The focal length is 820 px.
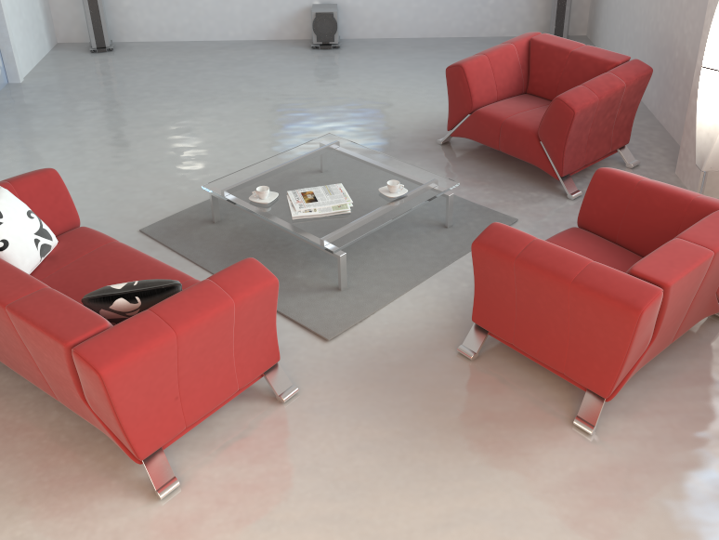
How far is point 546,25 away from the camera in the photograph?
27.9ft

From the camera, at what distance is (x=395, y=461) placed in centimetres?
354

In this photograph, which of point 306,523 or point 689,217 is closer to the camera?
point 306,523

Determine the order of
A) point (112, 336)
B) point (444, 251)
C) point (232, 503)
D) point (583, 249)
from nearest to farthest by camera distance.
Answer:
point (112, 336) < point (232, 503) < point (583, 249) < point (444, 251)

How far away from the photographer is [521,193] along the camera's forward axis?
5.56 meters

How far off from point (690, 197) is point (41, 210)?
10.9 ft

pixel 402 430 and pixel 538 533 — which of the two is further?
pixel 402 430

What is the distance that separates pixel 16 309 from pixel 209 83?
4591mm

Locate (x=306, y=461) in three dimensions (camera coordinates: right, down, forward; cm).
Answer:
(-23, 81, 356)

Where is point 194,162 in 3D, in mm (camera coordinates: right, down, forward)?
(-1205, -791, 6082)

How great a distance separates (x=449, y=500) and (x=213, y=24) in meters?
6.44

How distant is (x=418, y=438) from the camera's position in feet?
12.0

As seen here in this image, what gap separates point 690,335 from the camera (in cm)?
421

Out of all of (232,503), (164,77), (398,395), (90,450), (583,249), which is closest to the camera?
(232,503)

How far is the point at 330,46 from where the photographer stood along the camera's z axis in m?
8.23

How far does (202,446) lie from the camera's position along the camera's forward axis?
365 cm

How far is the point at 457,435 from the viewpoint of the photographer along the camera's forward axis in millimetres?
3654

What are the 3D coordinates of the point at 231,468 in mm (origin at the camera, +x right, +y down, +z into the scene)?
(-535, 835, 3535)

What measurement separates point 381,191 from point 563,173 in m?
1.34

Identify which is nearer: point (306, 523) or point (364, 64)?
point (306, 523)

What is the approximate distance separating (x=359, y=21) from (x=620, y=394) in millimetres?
5720

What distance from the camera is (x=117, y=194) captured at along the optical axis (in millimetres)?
5668

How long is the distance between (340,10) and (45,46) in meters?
2.93
